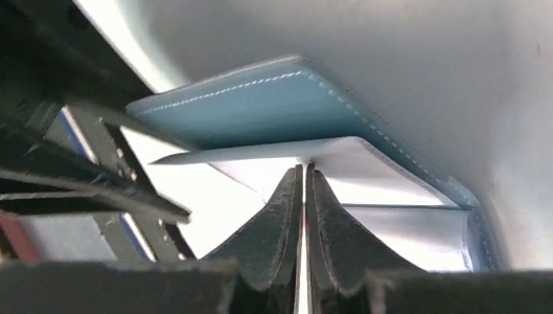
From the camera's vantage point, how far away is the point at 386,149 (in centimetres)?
12.6

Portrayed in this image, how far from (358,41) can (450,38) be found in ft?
0.10

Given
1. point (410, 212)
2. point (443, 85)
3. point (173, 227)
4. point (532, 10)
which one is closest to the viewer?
point (532, 10)

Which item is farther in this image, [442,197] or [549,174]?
[442,197]

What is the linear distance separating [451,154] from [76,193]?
0.14 metres

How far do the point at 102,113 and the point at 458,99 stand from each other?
153 millimetres

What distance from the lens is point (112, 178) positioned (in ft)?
0.57

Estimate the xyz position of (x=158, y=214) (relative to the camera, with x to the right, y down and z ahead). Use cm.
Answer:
(-4.8, 2.3, 19.1)

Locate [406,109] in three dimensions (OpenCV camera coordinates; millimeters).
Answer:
(40, -15, 137)

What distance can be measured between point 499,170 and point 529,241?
0.02m

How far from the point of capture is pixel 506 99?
0.374ft

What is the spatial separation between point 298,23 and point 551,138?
0.284 feet

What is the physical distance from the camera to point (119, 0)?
23.0cm

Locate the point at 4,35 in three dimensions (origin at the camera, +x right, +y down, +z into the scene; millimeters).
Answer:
(-100, -45, 169)

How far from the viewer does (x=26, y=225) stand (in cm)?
62.1

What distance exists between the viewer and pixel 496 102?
0.12 meters

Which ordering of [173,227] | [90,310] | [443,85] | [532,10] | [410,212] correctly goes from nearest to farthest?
[90,310], [532,10], [443,85], [410,212], [173,227]

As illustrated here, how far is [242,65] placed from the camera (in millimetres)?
184

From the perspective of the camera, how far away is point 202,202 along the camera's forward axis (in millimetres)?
260

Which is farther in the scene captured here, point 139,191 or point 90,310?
point 139,191

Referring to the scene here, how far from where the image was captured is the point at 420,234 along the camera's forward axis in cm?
15.4

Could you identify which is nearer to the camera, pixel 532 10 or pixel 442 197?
pixel 532 10
